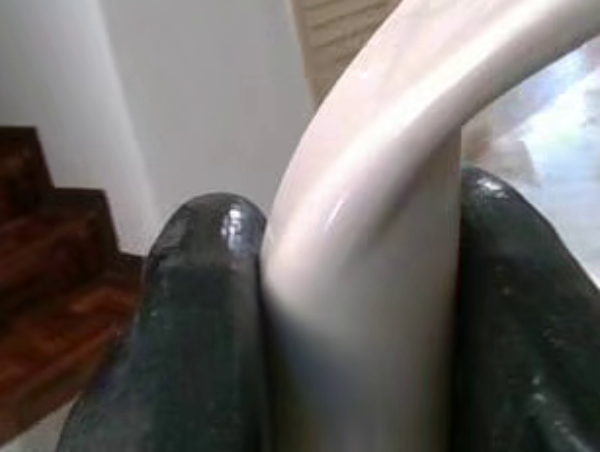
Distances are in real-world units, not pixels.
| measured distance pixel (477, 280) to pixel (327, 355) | 15 mm |
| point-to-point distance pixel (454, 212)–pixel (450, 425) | 22 mm |
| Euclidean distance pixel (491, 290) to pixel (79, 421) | 36 mm |
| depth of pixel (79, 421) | 60 mm |
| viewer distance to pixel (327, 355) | 73 mm |
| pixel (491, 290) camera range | 69 mm |
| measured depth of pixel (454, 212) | 72 mm |
